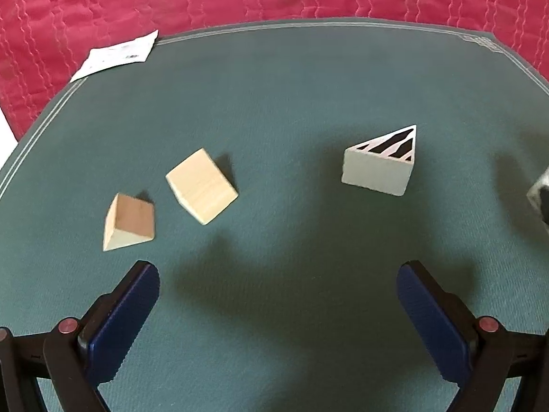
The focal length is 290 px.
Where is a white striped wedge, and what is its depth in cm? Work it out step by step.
Pixel: (379, 160)
Endpoints: (343, 154), (414, 161)
Apparent span = √((414 - 343)² + (161 - 154)²) = 71 px
Real span ≈ 4.3 cm
Distance from the camera = focal length · real span / apparent span = 290 · 4.3 / 71 = 17.6 cm
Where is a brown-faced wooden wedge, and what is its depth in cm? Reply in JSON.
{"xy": [129, 229], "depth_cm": 16.1}
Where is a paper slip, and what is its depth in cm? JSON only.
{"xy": [117, 58], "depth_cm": 38.9}
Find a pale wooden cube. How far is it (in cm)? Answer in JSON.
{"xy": [202, 193], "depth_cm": 17.8}
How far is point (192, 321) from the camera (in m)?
0.136
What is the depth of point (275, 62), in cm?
32.5
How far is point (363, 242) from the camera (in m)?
0.162
